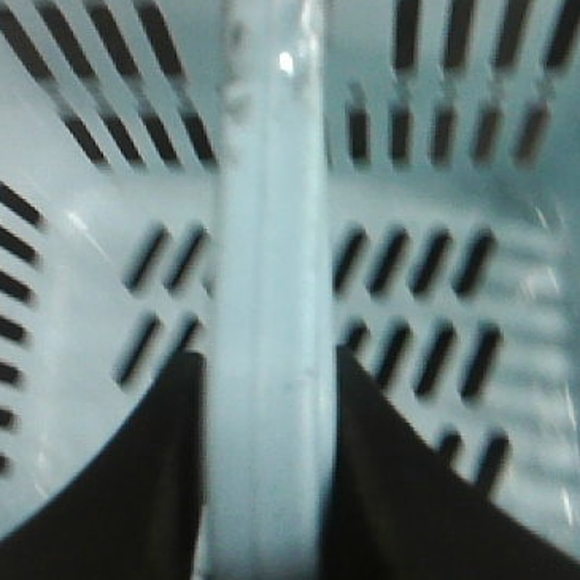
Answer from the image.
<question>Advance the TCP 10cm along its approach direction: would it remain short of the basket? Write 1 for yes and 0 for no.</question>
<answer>1</answer>
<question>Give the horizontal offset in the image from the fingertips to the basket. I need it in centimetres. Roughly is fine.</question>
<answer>left: 9cm</answer>
